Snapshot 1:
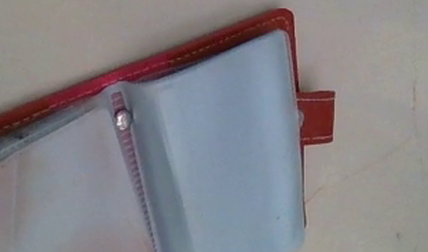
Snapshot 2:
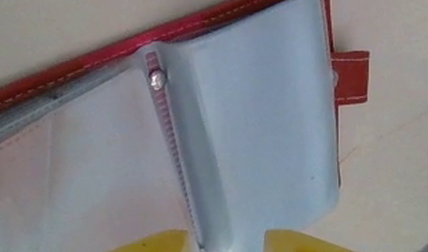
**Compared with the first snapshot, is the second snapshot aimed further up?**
no

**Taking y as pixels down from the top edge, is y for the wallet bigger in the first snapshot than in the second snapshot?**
yes

